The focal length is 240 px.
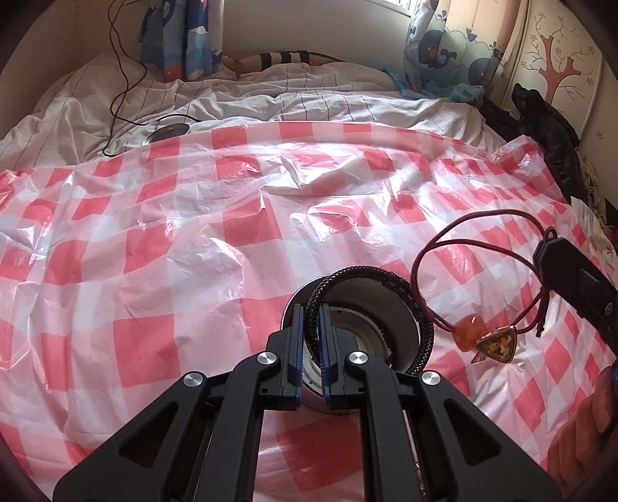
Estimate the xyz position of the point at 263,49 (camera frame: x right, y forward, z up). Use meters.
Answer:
(-0.156, 0.614, 0.727)

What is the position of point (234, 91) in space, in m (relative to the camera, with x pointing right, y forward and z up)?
(-0.197, 0.520, 0.437)

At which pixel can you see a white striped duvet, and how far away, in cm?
(309,97), 50.5 cm

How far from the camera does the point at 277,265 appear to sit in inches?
8.73

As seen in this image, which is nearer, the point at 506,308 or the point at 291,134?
the point at 506,308

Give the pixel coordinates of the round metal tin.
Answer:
(401, 336)

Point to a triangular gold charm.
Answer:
[496,342]

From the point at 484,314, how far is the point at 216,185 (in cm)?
34.7

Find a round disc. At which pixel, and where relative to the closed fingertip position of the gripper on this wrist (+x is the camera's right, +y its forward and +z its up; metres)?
[166, 133], offset (-0.273, 0.233, 0.264)

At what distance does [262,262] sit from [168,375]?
5.13 inches

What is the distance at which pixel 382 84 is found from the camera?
68.8 cm

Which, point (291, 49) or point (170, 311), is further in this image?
point (291, 49)

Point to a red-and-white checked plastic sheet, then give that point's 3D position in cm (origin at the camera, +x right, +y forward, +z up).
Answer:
[193,251], at (-10.5, 20.3, 0.0)

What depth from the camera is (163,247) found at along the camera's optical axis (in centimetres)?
19.9

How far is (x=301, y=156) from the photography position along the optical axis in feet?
1.08

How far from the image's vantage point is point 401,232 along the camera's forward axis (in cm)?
27.6

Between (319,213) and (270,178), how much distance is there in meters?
0.08

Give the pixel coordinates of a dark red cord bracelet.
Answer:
(455, 239)

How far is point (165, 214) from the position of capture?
23.2 centimetres

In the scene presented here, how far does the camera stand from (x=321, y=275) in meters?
0.23

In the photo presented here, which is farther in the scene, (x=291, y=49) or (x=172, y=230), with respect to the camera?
(x=291, y=49)

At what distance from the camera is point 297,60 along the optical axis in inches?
25.68

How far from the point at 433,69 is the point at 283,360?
135.3 centimetres
